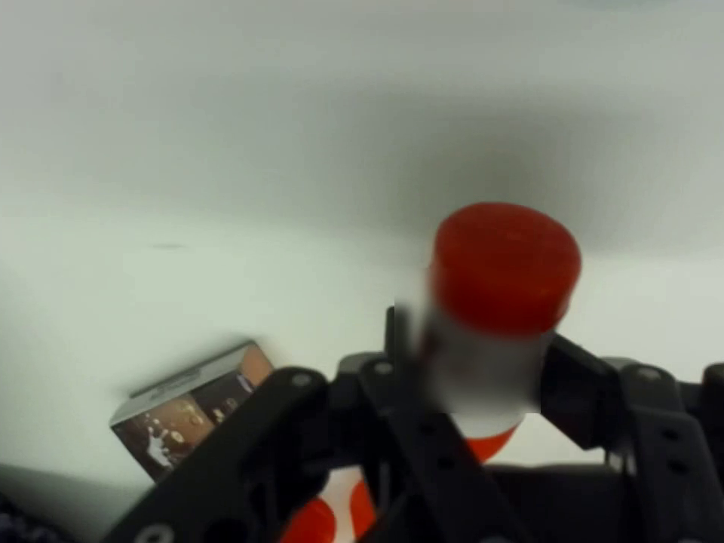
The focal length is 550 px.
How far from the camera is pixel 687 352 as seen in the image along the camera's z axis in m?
0.211

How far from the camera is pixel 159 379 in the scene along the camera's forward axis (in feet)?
0.831

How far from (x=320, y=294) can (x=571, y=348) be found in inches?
4.22

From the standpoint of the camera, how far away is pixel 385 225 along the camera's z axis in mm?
204

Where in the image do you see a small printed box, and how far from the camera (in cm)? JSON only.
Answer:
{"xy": [186, 418], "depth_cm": 23.3}

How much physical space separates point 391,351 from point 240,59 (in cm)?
11.3

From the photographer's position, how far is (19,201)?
0.724 ft

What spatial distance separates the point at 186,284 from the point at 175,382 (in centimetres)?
4.6

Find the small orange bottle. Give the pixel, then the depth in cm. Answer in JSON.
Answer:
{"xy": [507, 267], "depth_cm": 12.7}

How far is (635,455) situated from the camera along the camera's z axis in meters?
0.092

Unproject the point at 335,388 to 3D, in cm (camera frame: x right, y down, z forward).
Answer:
(-0.6, 2.7, 12.6)

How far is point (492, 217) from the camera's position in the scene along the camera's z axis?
0.139 metres

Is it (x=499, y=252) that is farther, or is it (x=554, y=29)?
(x=554, y=29)

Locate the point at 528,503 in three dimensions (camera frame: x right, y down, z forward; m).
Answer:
(0.027, 0.037, 0.090)

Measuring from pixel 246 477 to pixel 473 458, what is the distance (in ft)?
0.123

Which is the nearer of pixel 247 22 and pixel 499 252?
pixel 499 252

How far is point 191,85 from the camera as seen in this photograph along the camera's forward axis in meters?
0.190

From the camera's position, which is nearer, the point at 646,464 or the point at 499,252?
the point at 646,464

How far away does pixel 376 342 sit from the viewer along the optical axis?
8.97 inches
